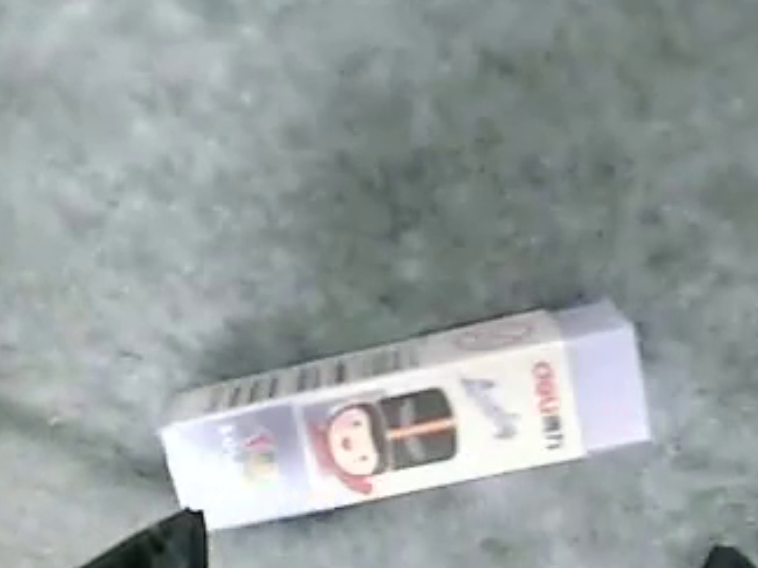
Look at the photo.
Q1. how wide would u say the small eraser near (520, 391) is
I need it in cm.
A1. 2.0 cm.

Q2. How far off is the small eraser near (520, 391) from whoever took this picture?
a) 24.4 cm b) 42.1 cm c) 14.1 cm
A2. c

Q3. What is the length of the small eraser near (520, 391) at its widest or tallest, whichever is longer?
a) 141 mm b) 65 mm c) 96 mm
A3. b

